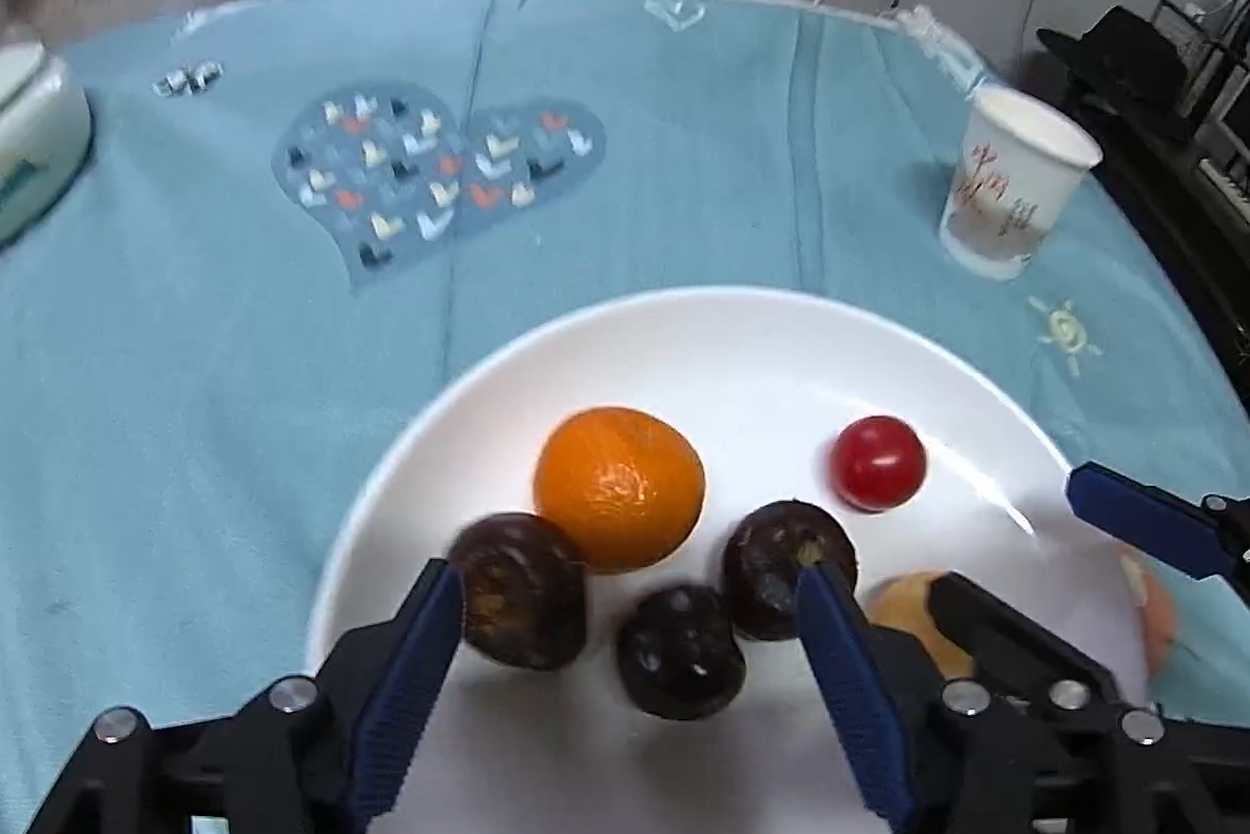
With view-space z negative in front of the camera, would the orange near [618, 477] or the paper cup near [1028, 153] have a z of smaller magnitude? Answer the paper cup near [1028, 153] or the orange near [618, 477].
the orange
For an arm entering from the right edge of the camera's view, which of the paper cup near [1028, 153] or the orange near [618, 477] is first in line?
the paper cup
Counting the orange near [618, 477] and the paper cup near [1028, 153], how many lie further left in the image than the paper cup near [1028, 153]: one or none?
one
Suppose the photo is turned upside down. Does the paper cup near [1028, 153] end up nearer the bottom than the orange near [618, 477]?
yes
